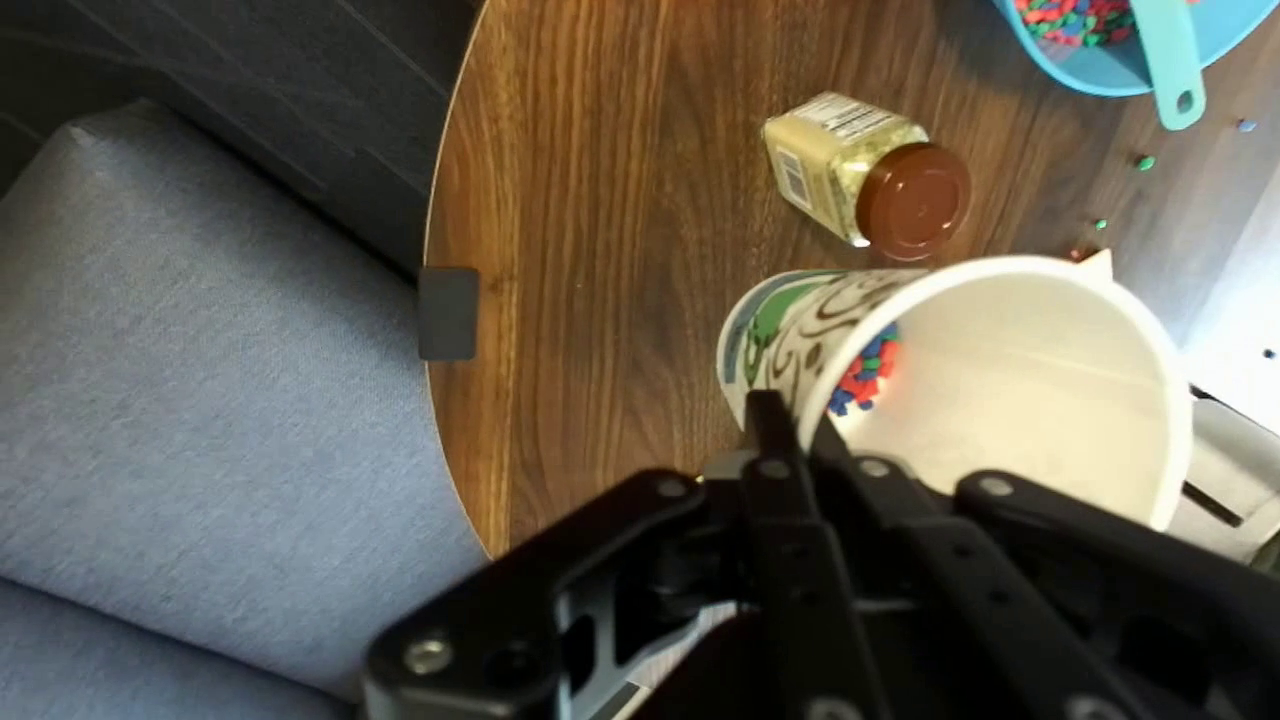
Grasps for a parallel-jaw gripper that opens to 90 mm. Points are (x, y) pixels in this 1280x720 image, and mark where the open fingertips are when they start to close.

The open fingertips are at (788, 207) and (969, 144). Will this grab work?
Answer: Yes

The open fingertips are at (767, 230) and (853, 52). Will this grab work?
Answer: No

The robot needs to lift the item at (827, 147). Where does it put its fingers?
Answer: [[835, 261], [932, 100]]

